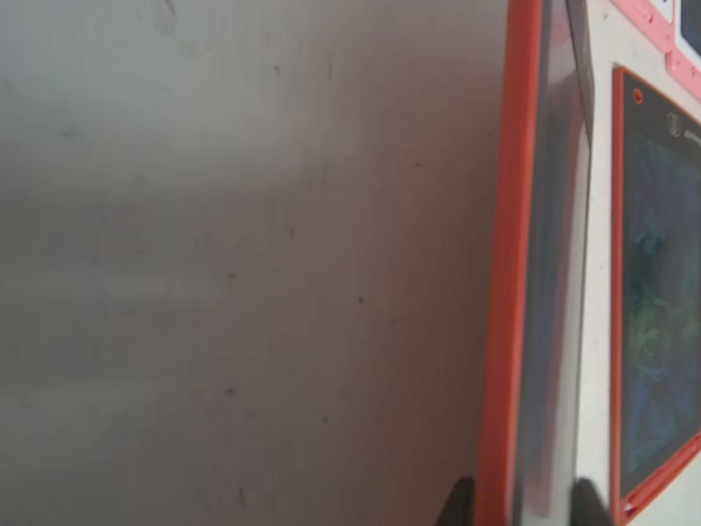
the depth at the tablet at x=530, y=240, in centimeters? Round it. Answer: 7 centimeters
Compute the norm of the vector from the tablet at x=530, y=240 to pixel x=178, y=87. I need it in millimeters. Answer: 83 millimeters
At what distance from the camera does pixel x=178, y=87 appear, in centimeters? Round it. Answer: 11 centimeters
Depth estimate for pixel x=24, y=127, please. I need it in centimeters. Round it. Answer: 10 centimeters
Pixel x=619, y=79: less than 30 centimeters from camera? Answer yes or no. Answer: yes
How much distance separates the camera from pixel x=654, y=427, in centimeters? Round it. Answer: 26 centimeters
